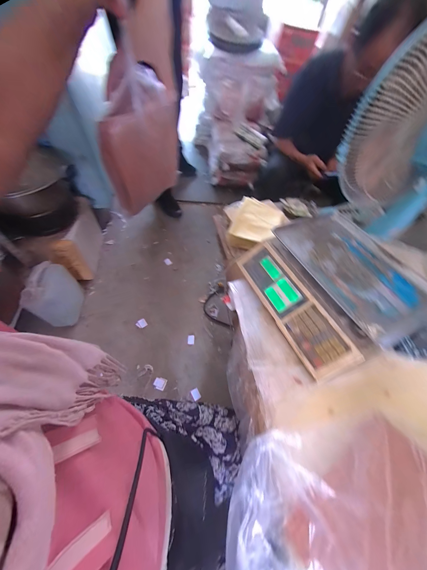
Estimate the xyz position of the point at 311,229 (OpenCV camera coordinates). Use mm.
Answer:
(250, -142, 513)

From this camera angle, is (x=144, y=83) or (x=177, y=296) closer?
(x=144, y=83)

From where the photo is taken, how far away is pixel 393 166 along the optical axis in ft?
1.97

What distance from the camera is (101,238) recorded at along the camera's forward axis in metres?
1.15

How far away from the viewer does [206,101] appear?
1.65 metres

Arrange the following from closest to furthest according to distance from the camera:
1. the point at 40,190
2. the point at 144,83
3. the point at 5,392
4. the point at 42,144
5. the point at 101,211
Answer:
the point at 5,392, the point at 144,83, the point at 40,190, the point at 42,144, the point at 101,211

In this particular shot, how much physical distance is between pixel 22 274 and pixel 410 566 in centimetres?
122.3

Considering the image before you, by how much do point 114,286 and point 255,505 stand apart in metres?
1.01

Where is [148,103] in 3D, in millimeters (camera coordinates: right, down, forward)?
(-137, -383, 424)

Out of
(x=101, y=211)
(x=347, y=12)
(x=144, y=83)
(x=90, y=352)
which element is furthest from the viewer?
(x=347, y=12)

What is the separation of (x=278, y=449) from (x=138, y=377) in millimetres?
687

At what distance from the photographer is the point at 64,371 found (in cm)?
17.4

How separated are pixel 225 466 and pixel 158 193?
0.73 m

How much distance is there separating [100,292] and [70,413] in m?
0.98

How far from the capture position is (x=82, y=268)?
0.95 m

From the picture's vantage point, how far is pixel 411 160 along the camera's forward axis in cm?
54.7

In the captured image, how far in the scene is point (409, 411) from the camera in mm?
392

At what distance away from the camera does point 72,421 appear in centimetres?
16.2

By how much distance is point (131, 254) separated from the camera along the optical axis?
3.794ft

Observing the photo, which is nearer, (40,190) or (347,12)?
(40,190)

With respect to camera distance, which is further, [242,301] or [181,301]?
[181,301]

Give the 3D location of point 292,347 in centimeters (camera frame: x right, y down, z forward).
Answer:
(16.7, 13.2, 42.6)

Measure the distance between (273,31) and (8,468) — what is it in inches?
103.95
